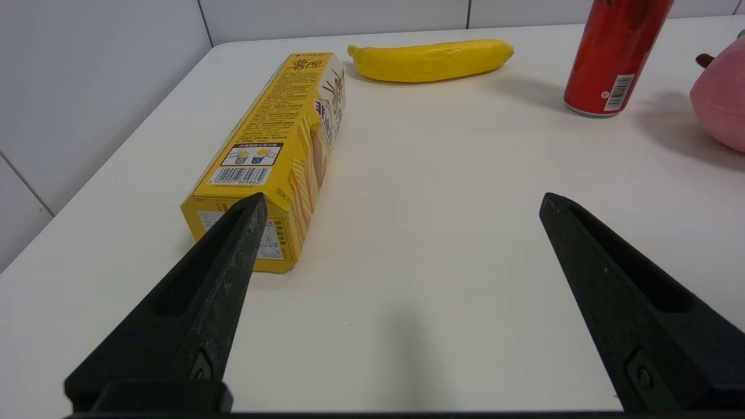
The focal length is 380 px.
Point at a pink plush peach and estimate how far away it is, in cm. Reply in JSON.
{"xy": [722, 99], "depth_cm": 28.1}
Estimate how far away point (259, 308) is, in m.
0.215
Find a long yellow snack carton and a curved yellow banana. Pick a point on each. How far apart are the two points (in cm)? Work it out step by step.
Long yellow snack carton: pixel (279, 151), depth ~ 22.0 cm
Curved yellow banana: pixel (431, 59), depth ~ 41.1 cm
Offset across the image ~ 17.8 cm
Depth offset = 41.1 - 22.0 = 19.1 cm
Distance = sqrt(offset across the image**2 + depth offset**2) = sqrt(17.8**2 + 19.1**2) = 26.1 cm
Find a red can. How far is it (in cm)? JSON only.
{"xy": [614, 55], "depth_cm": 31.8}
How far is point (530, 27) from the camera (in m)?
0.575
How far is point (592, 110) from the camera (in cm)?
35.2
